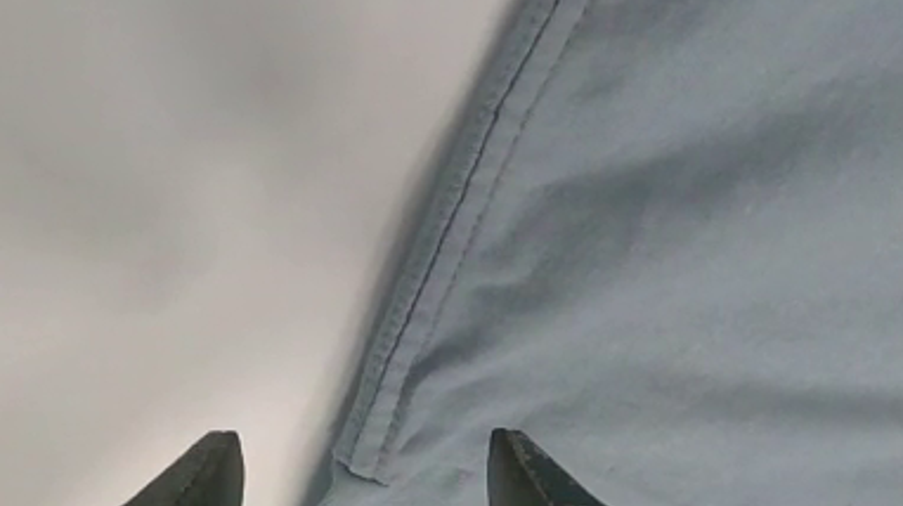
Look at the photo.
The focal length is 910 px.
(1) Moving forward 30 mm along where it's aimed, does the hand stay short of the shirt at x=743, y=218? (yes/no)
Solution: yes
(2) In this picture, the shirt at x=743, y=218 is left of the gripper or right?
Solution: right
